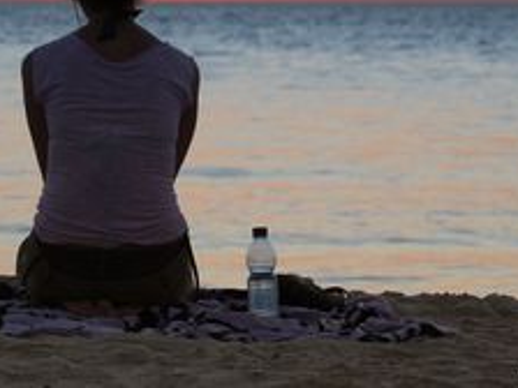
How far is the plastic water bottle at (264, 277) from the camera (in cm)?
732.0
